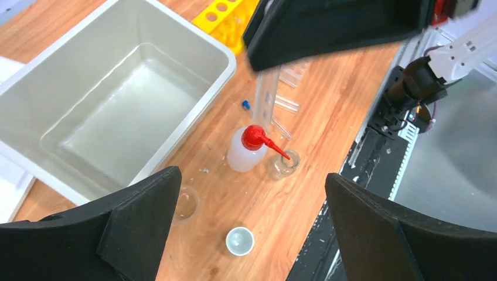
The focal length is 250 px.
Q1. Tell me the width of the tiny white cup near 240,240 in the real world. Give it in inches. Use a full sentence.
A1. The real-world width of the tiny white cup near 240,240 is close to 1.8 in.

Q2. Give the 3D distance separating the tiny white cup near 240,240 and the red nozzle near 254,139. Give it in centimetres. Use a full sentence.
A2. The real-world distance between the tiny white cup near 240,240 and the red nozzle near 254,139 is approximately 18.3 cm.

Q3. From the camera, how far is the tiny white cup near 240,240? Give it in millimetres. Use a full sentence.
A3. The tiny white cup near 240,240 appears at a camera distance of 422 mm.

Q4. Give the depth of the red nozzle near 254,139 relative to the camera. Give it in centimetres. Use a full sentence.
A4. The red nozzle near 254,139 lies at roughly 35.2 cm from the camera.

